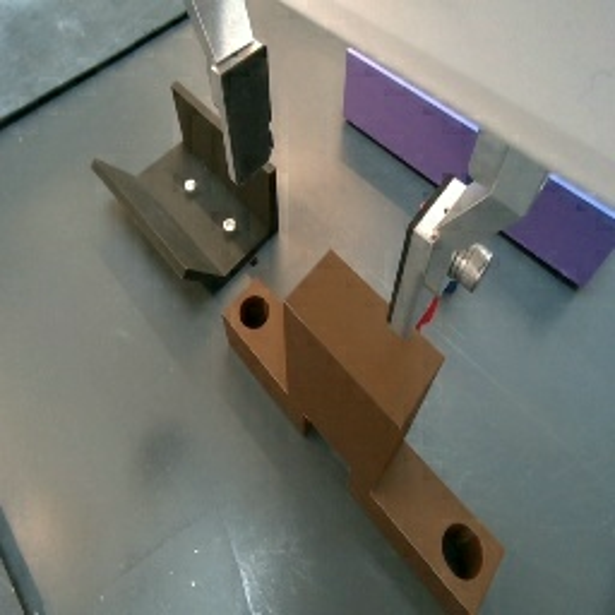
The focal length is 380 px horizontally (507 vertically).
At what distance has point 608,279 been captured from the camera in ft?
0.931

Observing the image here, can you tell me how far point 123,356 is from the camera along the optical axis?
25.9 centimetres

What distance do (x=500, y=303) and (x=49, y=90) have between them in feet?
1.483

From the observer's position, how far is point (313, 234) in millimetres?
305

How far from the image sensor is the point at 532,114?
0.197 ft

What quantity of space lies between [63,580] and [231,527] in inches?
3.62

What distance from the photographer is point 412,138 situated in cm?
31.8

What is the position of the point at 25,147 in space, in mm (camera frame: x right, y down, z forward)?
(-262, -114, 353)

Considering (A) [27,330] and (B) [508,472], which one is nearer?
(B) [508,472]

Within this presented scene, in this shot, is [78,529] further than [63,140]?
No

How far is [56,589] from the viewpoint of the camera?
20.0cm

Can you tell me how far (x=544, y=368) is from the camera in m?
0.253

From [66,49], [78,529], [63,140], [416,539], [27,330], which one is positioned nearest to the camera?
[416,539]

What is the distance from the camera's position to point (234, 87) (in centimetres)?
14.4

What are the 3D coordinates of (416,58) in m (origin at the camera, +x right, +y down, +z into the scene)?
(0.023, -0.036, 0.072)

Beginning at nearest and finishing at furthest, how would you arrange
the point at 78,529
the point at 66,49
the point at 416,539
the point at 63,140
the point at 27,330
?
the point at 416,539 < the point at 78,529 < the point at 27,330 < the point at 63,140 < the point at 66,49

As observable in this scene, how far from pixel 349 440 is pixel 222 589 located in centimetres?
9.6

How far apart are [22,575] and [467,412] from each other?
0.269 meters

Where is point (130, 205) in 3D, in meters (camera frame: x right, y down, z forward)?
(-0.122, -0.055, 0.268)

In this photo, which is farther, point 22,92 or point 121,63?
point 121,63

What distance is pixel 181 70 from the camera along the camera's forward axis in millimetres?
404

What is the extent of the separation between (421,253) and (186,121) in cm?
26.5

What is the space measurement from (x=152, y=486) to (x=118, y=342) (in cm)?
8.4
